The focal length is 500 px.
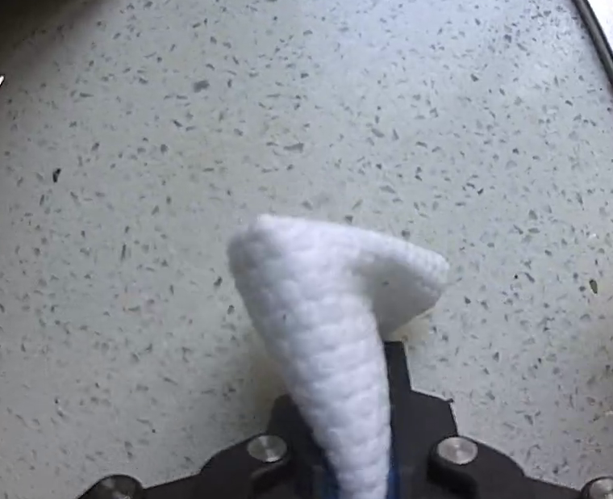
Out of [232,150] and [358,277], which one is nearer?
[358,277]

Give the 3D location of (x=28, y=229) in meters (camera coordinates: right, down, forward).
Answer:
(-0.073, -0.004, 0.114)

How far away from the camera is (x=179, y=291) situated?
11.2 cm

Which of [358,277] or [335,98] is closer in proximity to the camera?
[358,277]

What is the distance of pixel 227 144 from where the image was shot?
0.117 meters

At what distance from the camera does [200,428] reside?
0.107 meters

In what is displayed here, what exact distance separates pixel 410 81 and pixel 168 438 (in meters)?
0.105

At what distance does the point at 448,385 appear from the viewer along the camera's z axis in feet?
0.353

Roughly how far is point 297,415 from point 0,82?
0.123 m

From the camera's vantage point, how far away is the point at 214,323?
0.111 meters

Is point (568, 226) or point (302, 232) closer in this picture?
point (302, 232)

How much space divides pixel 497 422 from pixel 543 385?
0.58 inches

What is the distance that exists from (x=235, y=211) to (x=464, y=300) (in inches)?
2.25

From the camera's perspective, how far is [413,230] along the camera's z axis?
11.3 centimetres

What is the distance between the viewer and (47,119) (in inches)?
4.66

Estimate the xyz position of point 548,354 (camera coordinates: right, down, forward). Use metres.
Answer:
(0.058, 0.026, 0.108)

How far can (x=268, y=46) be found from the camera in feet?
0.395

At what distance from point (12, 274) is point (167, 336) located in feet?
0.153

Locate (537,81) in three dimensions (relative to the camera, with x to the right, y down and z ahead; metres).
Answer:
(0.062, -0.046, 0.119)

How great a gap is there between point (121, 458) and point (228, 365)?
0.036 meters

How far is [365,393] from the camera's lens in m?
0.083
